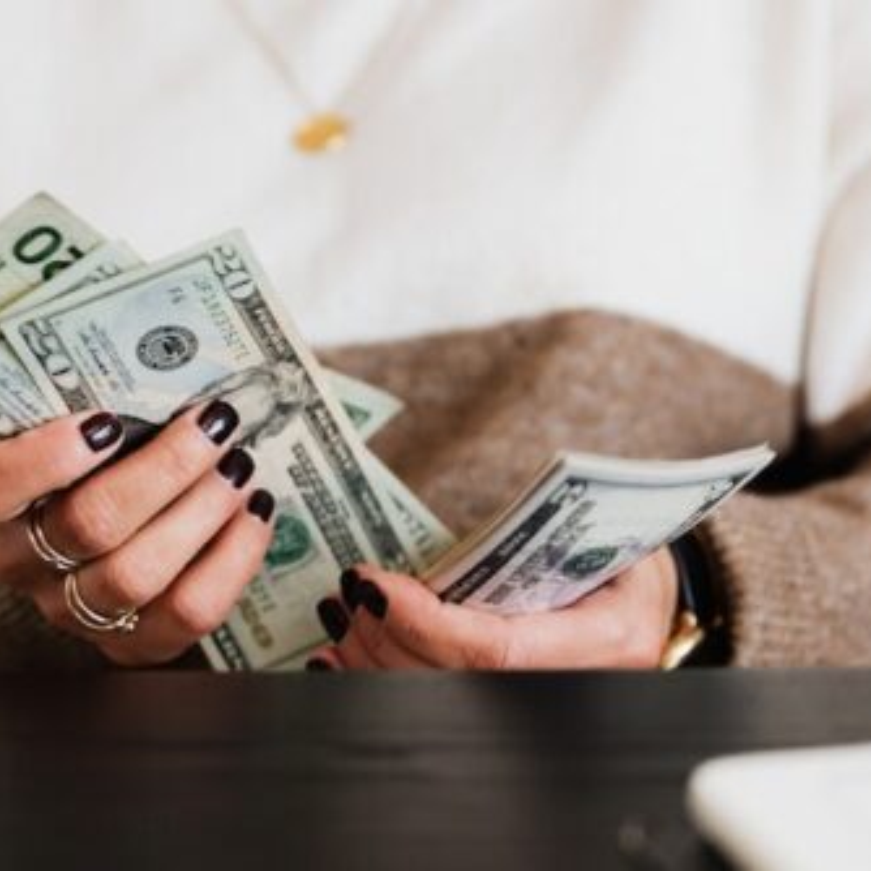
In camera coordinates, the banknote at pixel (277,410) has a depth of 0.735 metres.
